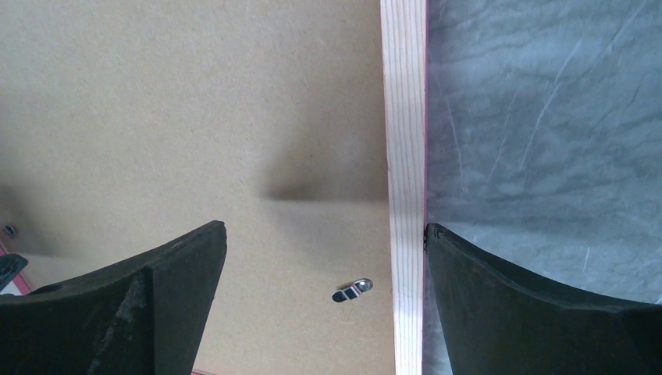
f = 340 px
Of point (375, 233) and point (454, 173), the one sitting further away is point (375, 233).
Out of point (428, 229) and point (532, 338), the one further from the camera is point (428, 229).
From the lens, point (338, 195) is about seven inches away.
The distance from the camera to point (414, 293) is six inches.
The distance from the camera to point (220, 94) is six inches.
The 3D distance between point (220, 94) and point (454, 173) comes to five inches.
